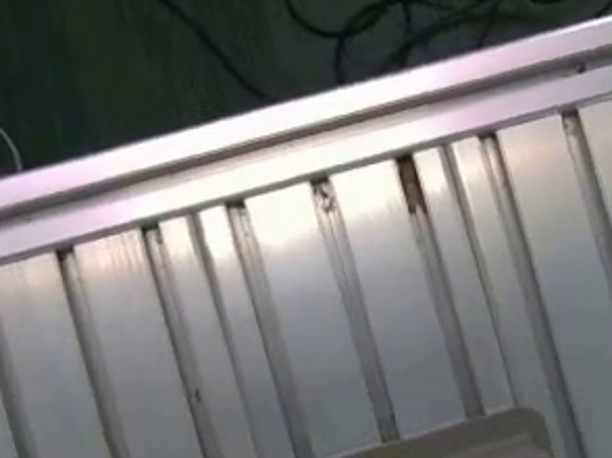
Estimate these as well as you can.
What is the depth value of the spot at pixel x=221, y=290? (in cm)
Roughly 37.8 cm from the viewpoint.

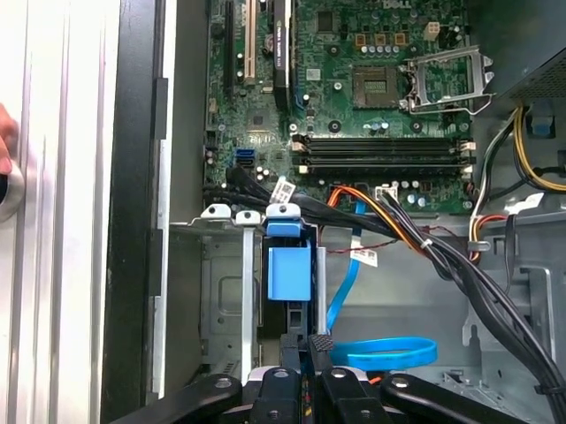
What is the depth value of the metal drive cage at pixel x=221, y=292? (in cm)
Roughly 32.9 cm from the viewpoint.

